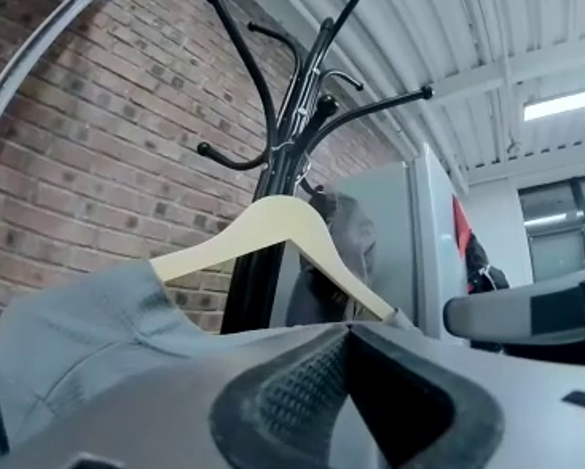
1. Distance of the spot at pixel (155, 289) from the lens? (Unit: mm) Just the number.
179
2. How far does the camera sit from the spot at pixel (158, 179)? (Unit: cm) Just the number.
65.6
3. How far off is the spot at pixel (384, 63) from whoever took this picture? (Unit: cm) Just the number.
121.7
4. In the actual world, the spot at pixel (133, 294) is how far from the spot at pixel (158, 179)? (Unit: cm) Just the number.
58.9
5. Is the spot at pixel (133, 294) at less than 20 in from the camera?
Yes
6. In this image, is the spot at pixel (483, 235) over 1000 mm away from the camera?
Yes
